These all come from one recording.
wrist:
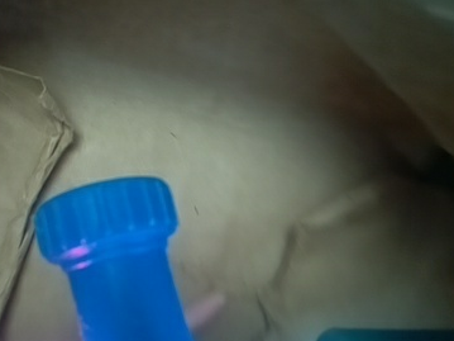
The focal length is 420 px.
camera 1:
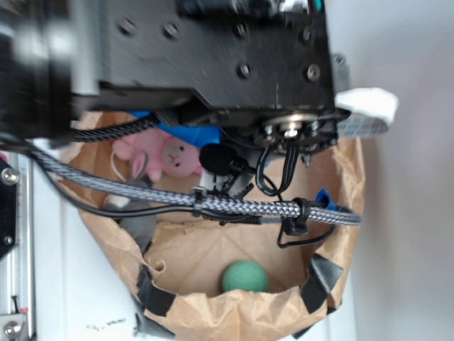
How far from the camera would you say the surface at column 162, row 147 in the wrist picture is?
roughly 15.8 centimetres

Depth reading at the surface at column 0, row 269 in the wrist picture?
roughly 13.8 centimetres

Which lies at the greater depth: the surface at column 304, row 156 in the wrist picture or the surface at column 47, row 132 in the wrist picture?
the surface at column 304, row 156 in the wrist picture

